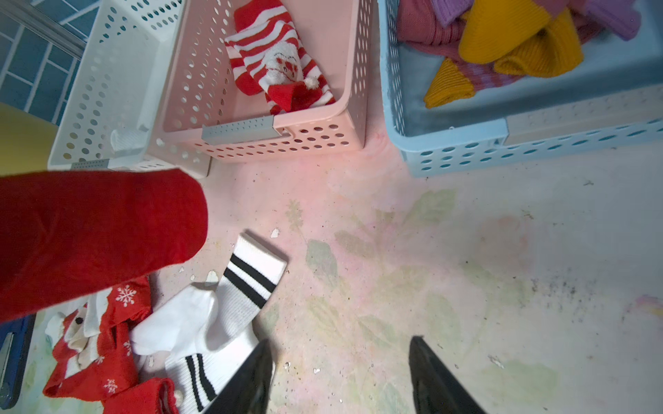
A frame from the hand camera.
depth from camera for the blue basket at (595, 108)
Round it.
=> Around 12 centimetres
Move the jaws to point at the blue basket: how far each way? Round it.
=> Right: 13 centimetres and up: 8 centimetres
